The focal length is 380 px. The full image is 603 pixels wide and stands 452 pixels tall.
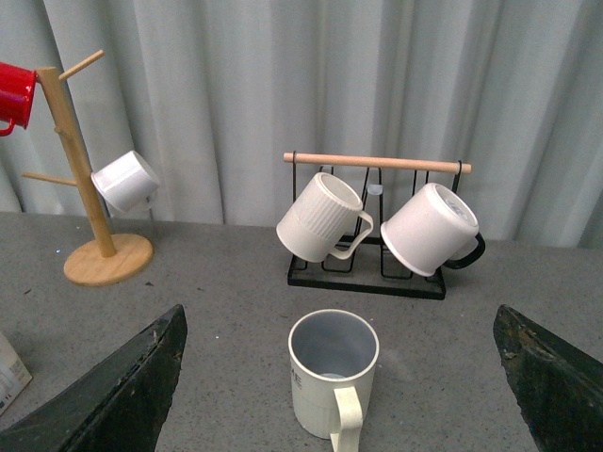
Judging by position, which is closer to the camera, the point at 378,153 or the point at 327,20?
the point at 327,20

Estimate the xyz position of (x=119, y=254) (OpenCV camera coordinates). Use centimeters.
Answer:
(-29.1, 3.8, 59.4)

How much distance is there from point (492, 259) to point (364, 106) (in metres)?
0.320

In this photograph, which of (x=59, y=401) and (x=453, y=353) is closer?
(x=59, y=401)

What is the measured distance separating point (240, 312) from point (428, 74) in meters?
0.443

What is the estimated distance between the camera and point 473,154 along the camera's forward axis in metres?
0.630

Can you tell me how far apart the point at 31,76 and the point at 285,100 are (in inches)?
12.55

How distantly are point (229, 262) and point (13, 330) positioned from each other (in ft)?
0.950

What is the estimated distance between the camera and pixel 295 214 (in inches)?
19.30

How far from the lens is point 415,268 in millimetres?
467

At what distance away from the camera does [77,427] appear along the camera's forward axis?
2.35 inches

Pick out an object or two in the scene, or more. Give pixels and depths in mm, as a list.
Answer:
- black rack (365, 285): 528 mm

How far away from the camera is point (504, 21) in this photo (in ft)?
1.713

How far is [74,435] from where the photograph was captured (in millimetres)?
58

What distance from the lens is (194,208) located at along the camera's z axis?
0.685 m

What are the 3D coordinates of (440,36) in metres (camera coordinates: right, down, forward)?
(0.195, -0.275, 0.526)

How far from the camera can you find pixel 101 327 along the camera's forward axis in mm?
476

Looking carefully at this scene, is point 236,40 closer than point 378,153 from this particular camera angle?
Yes
